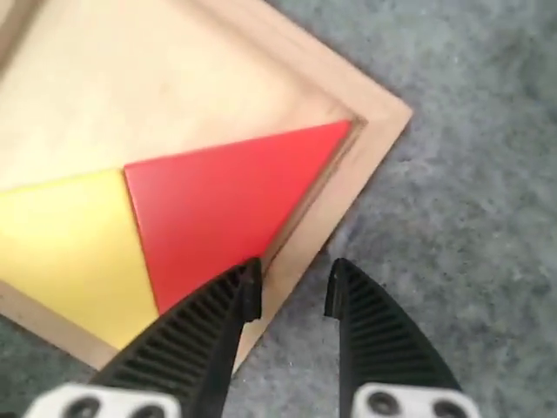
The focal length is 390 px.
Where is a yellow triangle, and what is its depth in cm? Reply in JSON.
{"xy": [70, 247], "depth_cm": 13.8}
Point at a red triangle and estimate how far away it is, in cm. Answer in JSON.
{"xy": [211, 206], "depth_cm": 13.8}
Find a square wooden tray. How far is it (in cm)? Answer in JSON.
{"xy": [110, 83], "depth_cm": 13.5}
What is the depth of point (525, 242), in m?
0.135
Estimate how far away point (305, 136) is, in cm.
13.6
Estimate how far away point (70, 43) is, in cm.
13.5
